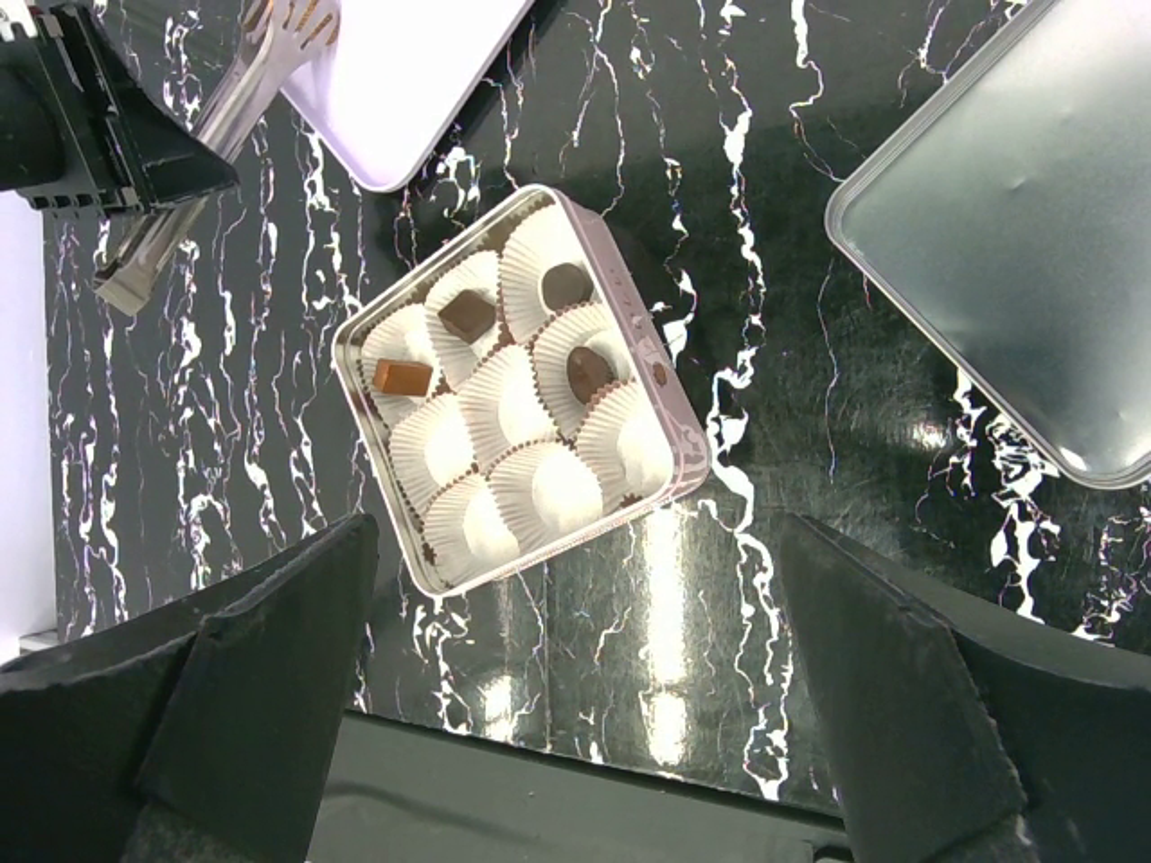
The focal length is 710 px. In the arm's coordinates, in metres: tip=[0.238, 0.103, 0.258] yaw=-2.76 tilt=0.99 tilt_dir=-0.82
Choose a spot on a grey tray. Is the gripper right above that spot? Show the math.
Grey tray: at (997, 216)
Where the gripper would land: (807, 486)
Gap right in the image: about 0.088 m
Gap up in the image: about 0.125 m
Image right, in the arm's axes = (cos(yaw), sin(yaw)) = (cos(-2.76), sin(-2.76)) = (-0.928, -0.372)
Image up, in the arm's axes = (-sin(yaw), cos(yaw)) = (0.372, -0.928)
Move = gap right * image right + gap up * image up = 0.088 * (-0.928, -0.372) + 0.125 * (0.372, -0.928) = (-0.035, -0.149) m
New position = tip + move = (0.238, 0.103) + (-0.035, -0.149) = (0.203, -0.046) m
Length of the move = sqrt((-0.035)^2 + (-0.149)^2) = 0.153 m
Lined up (within 0.02 m)? 0.153 >= 0.02, so no
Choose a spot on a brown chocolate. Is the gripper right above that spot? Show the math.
Brown chocolate: at (470, 315)
Where the gripper would land: (807, 486)
Gap right in the image: about -0.196 m
Gap up in the image: about 0.105 m
Image right, in the arm's axes = (cos(yaw), sin(yaw)) = (cos(-2.76), sin(-2.76)) = (-0.928, -0.372)
Image up, in the arm's axes = (-sin(yaw), cos(yaw)) = (0.372, -0.928)
Move = gap right * image right + gap up * image up = -0.196 * (-0.928, -0.372) + 0.105 * (0.372, -0.928) = (0.221, -0.025) m
New position = tip + move = (0.238, 0.103) + (0.221, -0.025) = (0.459, 0.078) m
Length of the move = sqrt(0.221^2 + (-0.025)^2) = 0.222 m
Lined up (within 0.02 m)? 0.222 >= 0.02, so no
